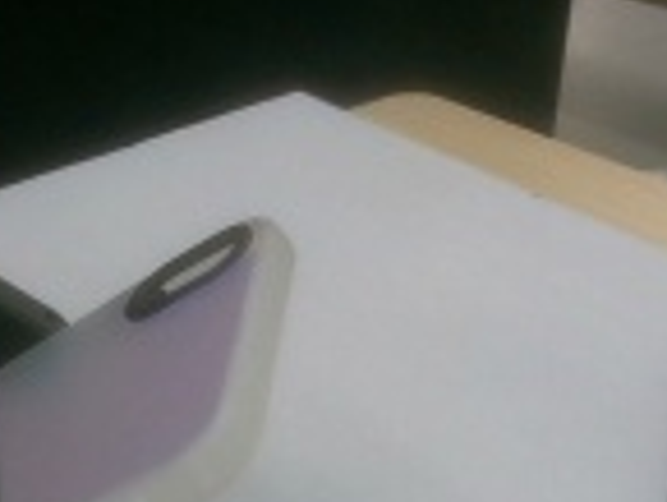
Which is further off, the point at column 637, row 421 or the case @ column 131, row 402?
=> The point at column 637, row 421 is the farther one.
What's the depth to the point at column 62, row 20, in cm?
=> It's 121.7 centimetres away.
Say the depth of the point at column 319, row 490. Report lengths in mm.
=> Estimated at 329 millimetres.
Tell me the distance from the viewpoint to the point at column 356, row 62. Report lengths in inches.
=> It's 66.6 inches away.
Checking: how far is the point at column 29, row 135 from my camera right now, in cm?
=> I'd say 122.2 centimetres.
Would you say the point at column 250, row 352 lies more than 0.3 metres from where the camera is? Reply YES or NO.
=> NO
